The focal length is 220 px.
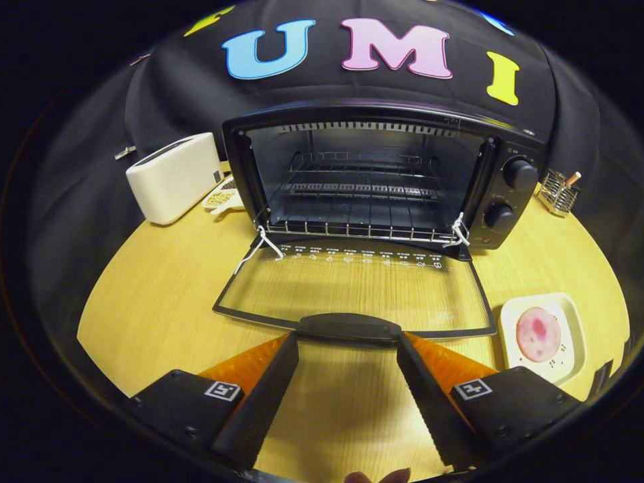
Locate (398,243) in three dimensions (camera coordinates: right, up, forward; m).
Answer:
(0.088, -0.002, 0.242)

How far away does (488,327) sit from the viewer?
0.445ft

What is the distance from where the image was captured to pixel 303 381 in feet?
0.553

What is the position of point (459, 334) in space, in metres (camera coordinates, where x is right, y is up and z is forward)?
(0.113, -0.089, 0.142)

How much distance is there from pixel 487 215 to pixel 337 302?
0.698ft

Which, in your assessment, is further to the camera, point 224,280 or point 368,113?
point 224,280

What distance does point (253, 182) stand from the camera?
24.1cm

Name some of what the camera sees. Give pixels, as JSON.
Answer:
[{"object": "small white plate", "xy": [572, 315]}, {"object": "wooden table", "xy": [146, 295]}, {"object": "door handle", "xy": [348, 327]}]

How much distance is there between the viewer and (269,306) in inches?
9.23

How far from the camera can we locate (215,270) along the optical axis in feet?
0.932

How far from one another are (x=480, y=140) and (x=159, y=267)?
0.493 m

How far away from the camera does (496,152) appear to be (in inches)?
5.81

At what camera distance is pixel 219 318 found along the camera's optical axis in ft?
0.740

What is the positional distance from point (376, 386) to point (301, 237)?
0.201 metres

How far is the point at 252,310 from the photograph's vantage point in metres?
0.230

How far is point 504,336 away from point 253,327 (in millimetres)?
275

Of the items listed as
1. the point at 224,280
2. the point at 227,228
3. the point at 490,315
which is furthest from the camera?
the point at 227,228

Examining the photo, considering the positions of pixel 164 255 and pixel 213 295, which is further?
pixel 164 255
